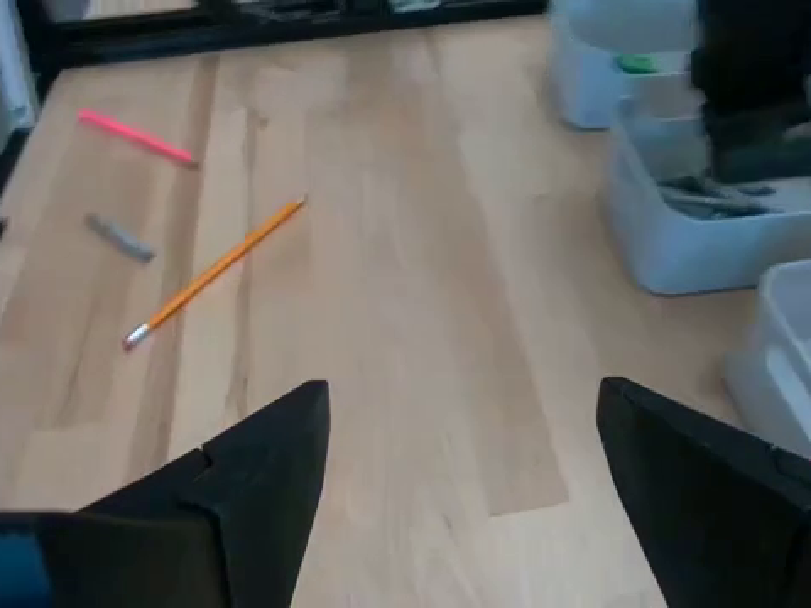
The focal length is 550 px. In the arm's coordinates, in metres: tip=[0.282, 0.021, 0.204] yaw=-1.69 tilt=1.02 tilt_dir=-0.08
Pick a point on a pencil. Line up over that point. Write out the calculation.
Pencil: at (255, 237)
Where the gripper would land: (461, 600)
Offset right in the picture ≈ -0.150 m
Offset up in the picture ≈ 0.261 m
Picture right, in the arm's axes = (cos(yaw), sin(yaw)) = (cos(-1.69), sin(-1.69)) = (-0.119, -0.993)
Picture up, in the arm's axes = (-sin(yaw), cos(yaw)) = (0.993, -0.119)
Move = offset right * picture right + offset up * picture up = -0.150 * (-0.119, -0.993) + 0.261 * (0.993, -0.119) = (0.277, 0.118) m
Goal = tip + move = (0.282, 0.021) + (0.277, 0.118) = (0.559, 0.139) m
Distance to move = sqrt(0.277^2 + 0.118^2) = 0.301 m
Lined up before moving (within 0.02 m)? 0.301 >= 0.02, so no
